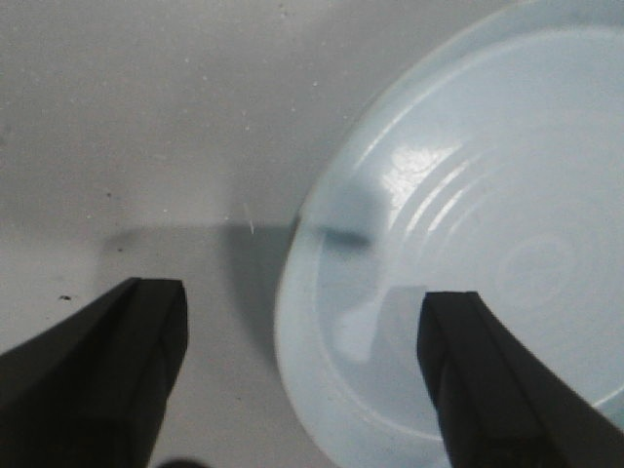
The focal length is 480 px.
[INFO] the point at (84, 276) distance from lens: 145 millimeters
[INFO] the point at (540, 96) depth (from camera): 147 millimeters
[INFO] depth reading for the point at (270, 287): 157 millimeters
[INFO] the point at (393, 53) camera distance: 134 millimeters
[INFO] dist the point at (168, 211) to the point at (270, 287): 41 millimeters
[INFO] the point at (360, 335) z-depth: 169 millimeters
